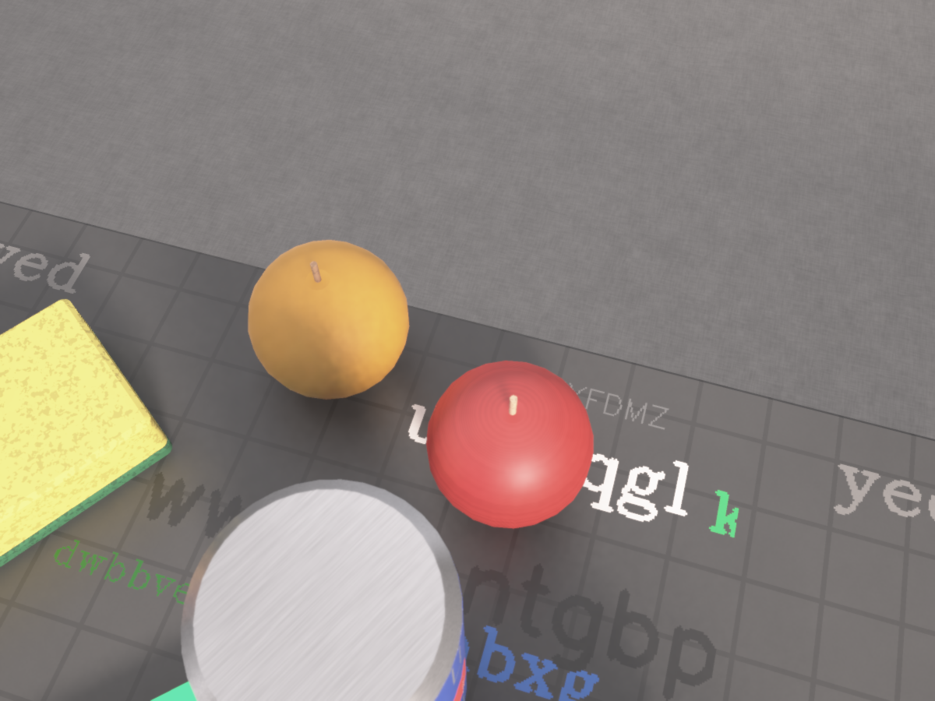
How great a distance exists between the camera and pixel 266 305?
1.067ft

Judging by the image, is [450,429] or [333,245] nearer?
[450,429]

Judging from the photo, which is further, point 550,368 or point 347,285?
point 550,368

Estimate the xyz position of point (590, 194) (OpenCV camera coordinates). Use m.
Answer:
(0.195, -0.247, 1.389)

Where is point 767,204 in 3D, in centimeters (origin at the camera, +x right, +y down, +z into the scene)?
(46.9, -22.9, 137.7)

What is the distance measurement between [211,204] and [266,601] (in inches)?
49.86

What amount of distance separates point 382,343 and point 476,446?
5.9cm

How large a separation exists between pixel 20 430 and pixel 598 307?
1.03 meters

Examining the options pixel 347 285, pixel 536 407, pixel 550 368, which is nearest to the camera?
pixel 536 407

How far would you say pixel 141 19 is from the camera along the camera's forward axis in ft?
5.20

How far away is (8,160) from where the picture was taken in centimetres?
143.0

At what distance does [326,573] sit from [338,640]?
1.6 cm

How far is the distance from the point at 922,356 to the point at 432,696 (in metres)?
1.24

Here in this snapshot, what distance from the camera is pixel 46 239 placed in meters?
0.40

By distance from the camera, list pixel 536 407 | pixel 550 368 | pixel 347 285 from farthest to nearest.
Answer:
1. pixel 550 368
2. pixel 347 285
3. pixel 536 407

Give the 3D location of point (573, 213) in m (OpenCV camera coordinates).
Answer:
(0.164, -0.213, 1.371)

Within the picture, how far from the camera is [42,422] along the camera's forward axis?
0.33 m

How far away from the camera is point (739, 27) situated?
1565 millimetres

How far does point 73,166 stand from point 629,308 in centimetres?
91.5

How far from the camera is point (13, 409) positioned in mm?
330

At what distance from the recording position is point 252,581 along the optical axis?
207 mm

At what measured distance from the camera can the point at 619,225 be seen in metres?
1.36
